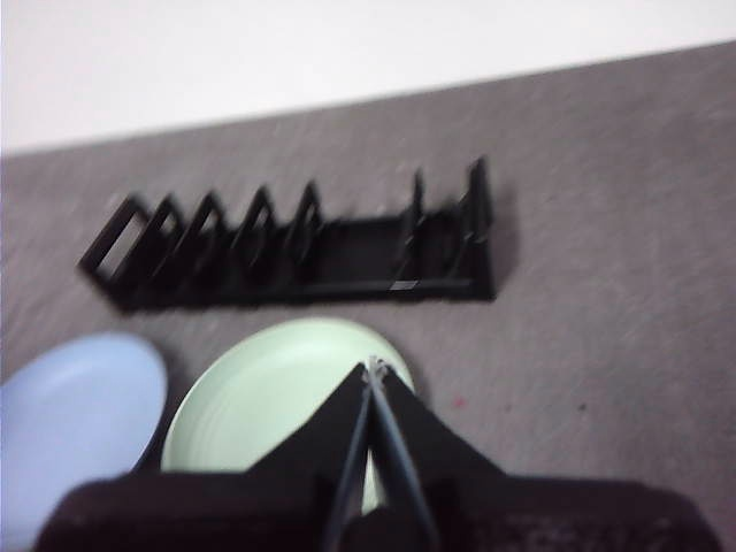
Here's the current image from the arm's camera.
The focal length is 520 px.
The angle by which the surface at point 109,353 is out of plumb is 50 deg.
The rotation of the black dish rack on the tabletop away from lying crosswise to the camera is 11 deg.
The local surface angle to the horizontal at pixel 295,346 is 40 deg.
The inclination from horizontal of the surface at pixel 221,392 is 1 deg.
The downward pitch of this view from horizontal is 45 deg.
